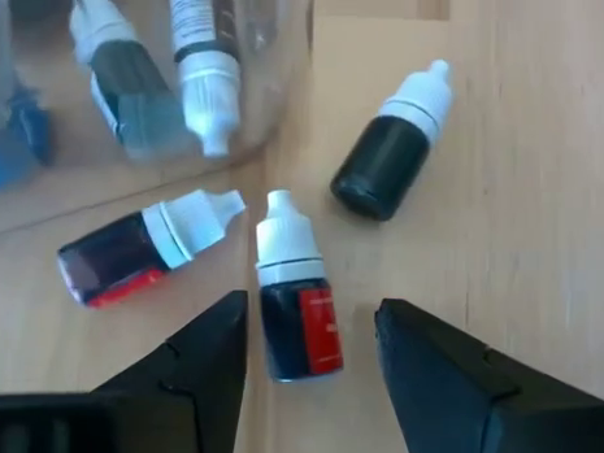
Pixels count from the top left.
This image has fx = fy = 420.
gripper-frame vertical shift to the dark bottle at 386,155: 1.5 inches up
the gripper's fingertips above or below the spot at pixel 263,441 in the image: above
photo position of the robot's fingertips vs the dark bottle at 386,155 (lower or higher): lower
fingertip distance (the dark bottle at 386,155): 1.8 inches
